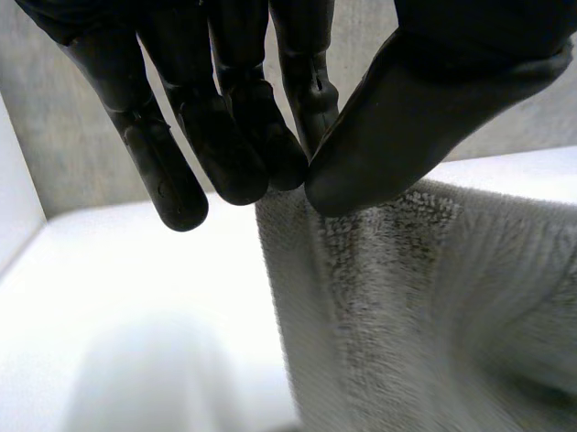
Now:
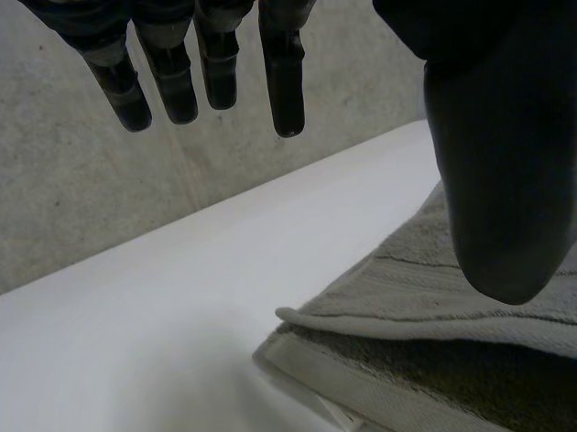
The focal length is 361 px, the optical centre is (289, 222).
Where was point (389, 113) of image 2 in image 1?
[564, 128]
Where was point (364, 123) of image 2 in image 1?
[534, 133]
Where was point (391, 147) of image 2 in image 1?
[560, 169]
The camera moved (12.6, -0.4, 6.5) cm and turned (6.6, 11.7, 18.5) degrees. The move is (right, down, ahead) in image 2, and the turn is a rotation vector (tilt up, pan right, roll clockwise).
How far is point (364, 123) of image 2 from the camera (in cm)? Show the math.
Match in image 1: (534, 133)
Lens distortion: small
Corrected for the turn = (534, 133) rotated by (-6.6, -11.7, -18.5) degrees = (406, 129)
Parallax in x = 406 − 364 = 42 px
Pixels from centre = 406 − 289 = 117 px
Depth = (focal length × move right − pixels from centre × move ahead) / parallax = (361 × 12.6 − 117 × 6.5) / 42 = (4548.6 − 760.5) / 42 = 3788.1 / 42 = 90.2 cm
